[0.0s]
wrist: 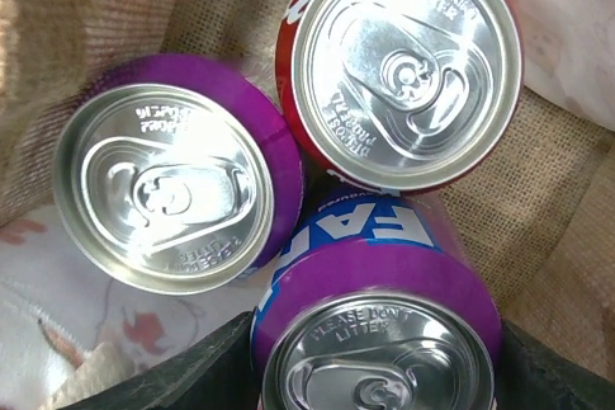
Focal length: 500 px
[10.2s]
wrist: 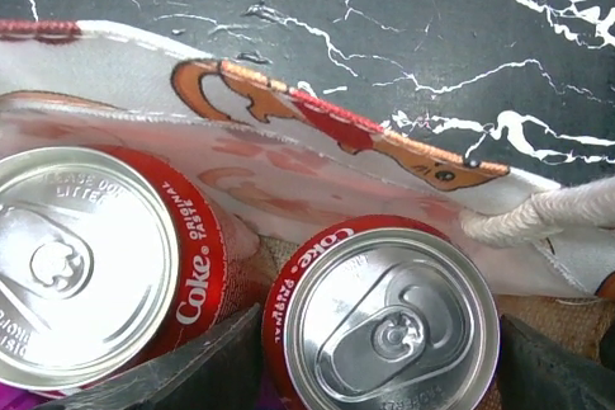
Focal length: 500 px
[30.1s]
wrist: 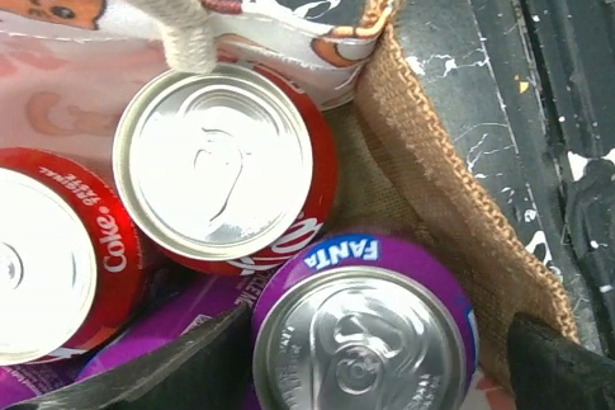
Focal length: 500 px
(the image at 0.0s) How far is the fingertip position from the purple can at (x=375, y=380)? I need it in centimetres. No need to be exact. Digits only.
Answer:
4
